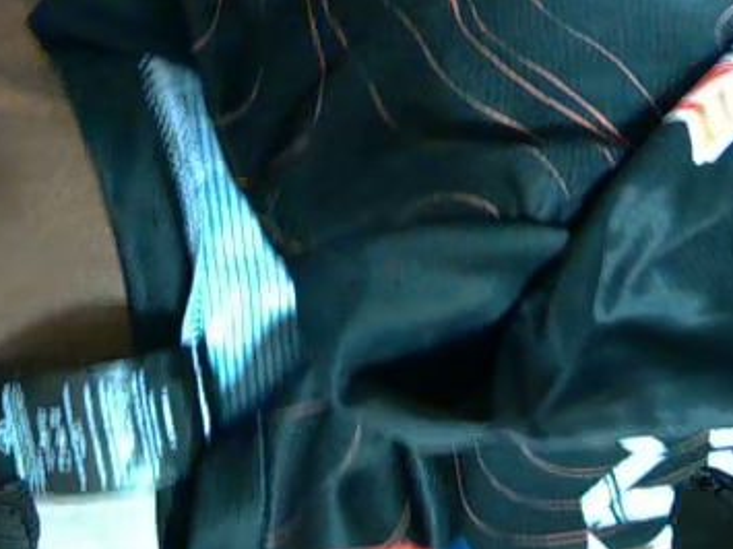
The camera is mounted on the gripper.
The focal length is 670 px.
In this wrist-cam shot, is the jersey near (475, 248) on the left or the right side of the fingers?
Right for the jersey near (475, 248).
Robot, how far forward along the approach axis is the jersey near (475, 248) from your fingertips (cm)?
That'd be 6.4 cm.
